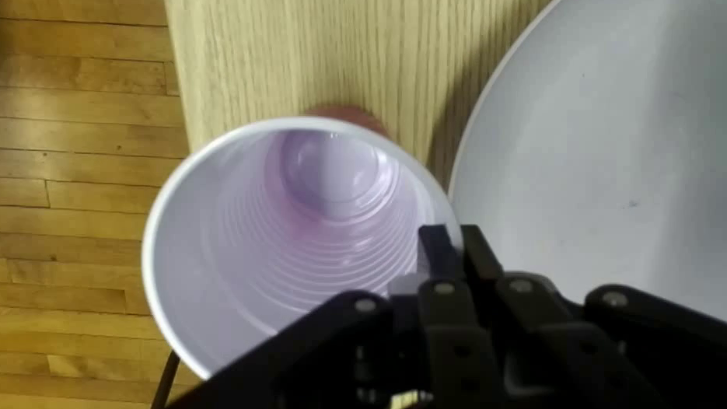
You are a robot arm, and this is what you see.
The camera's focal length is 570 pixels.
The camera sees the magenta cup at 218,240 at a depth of 192 mm.
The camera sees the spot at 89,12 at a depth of 987 mm.
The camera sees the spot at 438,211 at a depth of 162 mm.
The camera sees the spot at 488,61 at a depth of 259 mm.
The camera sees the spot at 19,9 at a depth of 991 mm.
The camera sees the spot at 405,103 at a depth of 268 mm.
